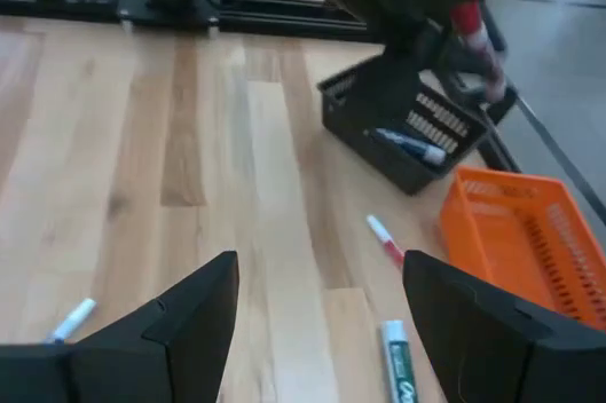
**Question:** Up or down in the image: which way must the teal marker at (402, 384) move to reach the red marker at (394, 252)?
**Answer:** up

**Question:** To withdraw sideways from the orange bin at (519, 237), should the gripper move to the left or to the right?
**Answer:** left

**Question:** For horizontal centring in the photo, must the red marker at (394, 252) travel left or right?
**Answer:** left

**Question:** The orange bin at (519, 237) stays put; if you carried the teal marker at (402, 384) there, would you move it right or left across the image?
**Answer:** right

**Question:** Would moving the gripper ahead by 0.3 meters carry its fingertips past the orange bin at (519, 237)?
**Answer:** Yep.

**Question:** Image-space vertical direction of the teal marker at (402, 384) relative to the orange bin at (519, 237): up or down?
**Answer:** down

